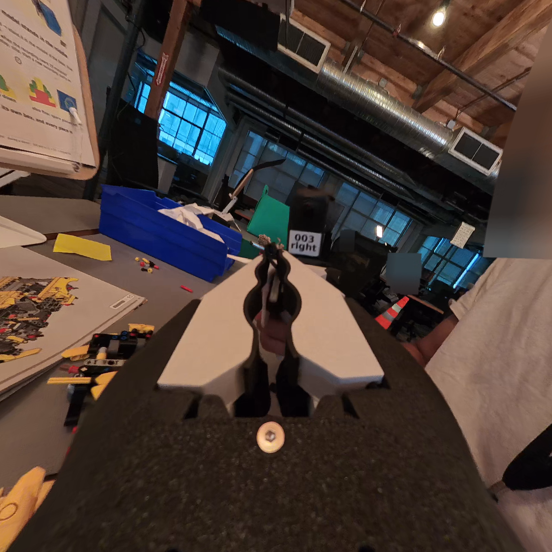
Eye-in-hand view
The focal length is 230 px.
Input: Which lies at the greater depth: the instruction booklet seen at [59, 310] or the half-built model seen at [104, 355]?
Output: Of the instruction booklet seen at [59, 310] and the half-built model seen at [104, 355], the more distant from the viewpoint is the instruction booklet.
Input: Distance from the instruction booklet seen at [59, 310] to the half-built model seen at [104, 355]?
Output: Taking depth into account, the half-built model seen at [104, 355] and the instruction booklet seen at [59, 310] are 11.0 cm apart.
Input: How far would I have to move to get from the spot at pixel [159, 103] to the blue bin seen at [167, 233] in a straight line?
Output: distance from the spot at pixel [159, 103] to the blue bin seen at [167, 233] is roughly 446.0 cm
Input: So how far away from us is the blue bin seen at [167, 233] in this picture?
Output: In this image, the depth of the blue bin seen at [167, 233] is roughly 49.4 cm.
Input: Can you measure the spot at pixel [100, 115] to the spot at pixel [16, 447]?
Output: The 3D distance between the spot at pixel [100, 115] and the spot at pixel [16, 447] comes to 595.8 cm.
